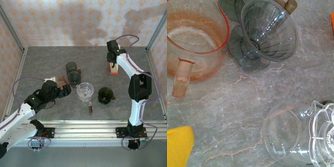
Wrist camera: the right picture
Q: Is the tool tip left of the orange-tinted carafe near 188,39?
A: No
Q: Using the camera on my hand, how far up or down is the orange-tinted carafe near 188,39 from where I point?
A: Up: 3.0 cm
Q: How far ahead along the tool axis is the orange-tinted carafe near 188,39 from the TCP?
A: 16.9 cm
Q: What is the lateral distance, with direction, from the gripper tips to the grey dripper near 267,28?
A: Right: 0.6 cm
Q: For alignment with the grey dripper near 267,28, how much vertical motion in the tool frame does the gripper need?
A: Up: 4.3 cm
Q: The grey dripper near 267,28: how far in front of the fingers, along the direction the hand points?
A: 20.9 cm
